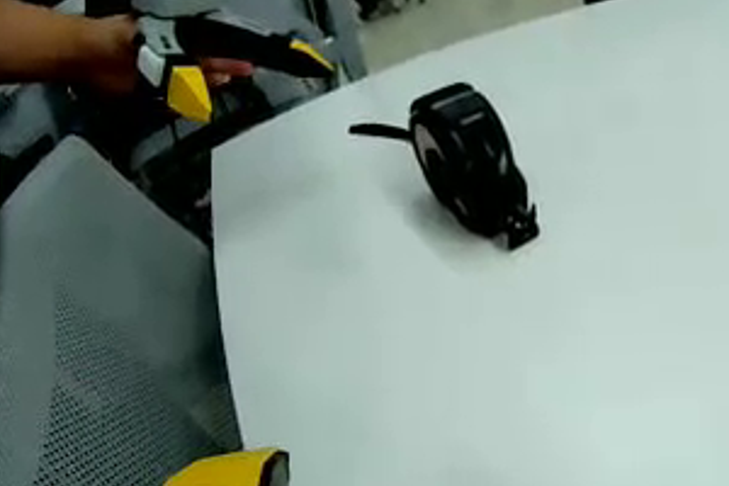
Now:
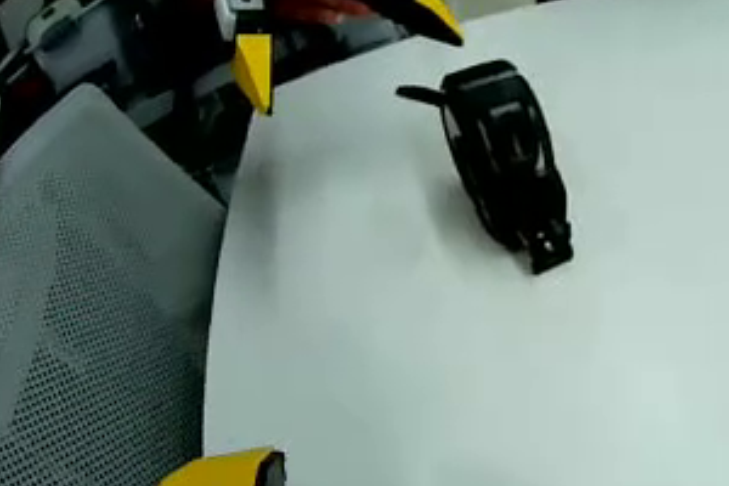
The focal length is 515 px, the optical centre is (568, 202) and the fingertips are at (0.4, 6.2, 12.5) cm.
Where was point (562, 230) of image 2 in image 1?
[528, 211]
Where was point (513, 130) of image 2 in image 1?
[482, 134]
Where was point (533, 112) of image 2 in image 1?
[493, 120]
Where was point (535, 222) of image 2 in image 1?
[505, 209]
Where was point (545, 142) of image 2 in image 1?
[505, 144]
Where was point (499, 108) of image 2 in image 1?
[467, 118]
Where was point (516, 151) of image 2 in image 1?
[487, 150]
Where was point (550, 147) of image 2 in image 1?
[509, 148]
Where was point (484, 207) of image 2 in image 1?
[460, 204]
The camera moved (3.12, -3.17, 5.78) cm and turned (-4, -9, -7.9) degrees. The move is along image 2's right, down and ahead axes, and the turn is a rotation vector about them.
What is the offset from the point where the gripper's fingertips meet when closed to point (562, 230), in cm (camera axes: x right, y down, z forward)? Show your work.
Match in image 1: (528, 211)
Lens distortion: small
Corrected for the turn = (528, 211) rotated by (4, 9, 7.9) degrees = (610, 175)
Parallax in y = 175 - 230 = -55 px
Pixels from centre = 175 - 202 = -27 px
Depth = (focal length × move down - pixels from centre × move ahead) / parallax = (515 × (-3.17) - (-27) × 5.78) / (-55) = (-1632.55 - (-156.06)) / (-55) = -1476.49 / (-55) = 26.8 cm
Right of the camera = (x - centre x) × depth / focal length = (562 - 568) × 26.8 / 515 = -0.3 cm
Down from the camera = (y - centre y) × depth / focal length = (230 - 202) × 26.8 / 515 = 1.5 cm
Offset = (right, down, depth) - fingertips = (-0.3, 1.5, 26.8) - (0.4, 6.2, 12.5) = (-0.7, -4.7, 14.3) cm
Between the fingers? no
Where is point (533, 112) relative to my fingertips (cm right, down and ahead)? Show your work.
Match in image 1: (493, 120)
Lens distortion: small
Corrected for the turn = (493, 120) rotated by (4, 9, 7.9) degrees = (588, 80)
Parallax in x = 588 - 533 = 55 px
Pixels from centre = 588 - 568 = 20 px
Depth = (focal length × move right - pixels from centre × move ahead) / parallax = (515 × 3.12 - 20 × 5.78) / 55 = (1606.8 - 115.6) / 55 = 1491.2 / 55 = 27.1 cm
Right of the camera = (x - centre x) × depth / focal length = (533 - 568) × 27.1 / 515 = -1.8 cm
Down from the camera = (y - centre y) × depth / focal length = (112 - 202) × 27.1 / 515 = -4.7 cm
Offset = (right, down, depth) - fingertips = (-1.8, -4.7, 27.1) - (0.4, 6.2, 12.5) = (-2.2, -10.9, 14.6) cm
Between the fingers? no
